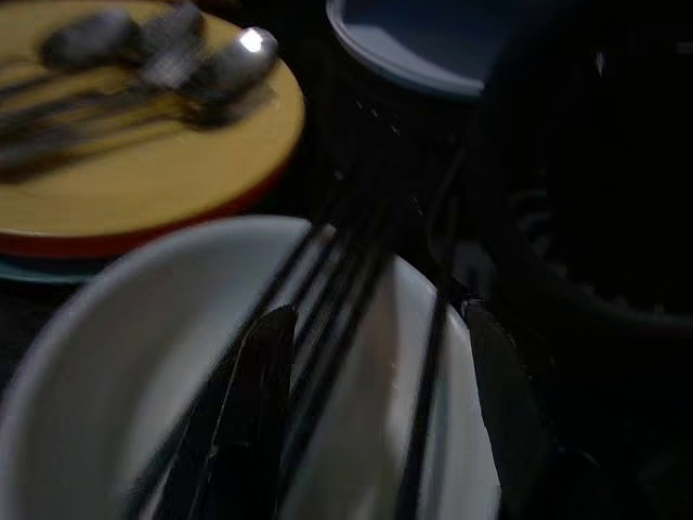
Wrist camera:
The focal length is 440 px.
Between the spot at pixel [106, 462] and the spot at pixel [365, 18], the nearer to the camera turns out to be the spot at pixel [106, 462].
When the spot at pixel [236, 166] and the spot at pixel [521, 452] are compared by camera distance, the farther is the spot at pixel [236, 166].
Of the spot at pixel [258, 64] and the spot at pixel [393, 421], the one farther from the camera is the spot at pixel [258, 64].
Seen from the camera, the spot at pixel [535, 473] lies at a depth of 7 cm.
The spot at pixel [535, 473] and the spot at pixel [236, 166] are 19 cm apart.
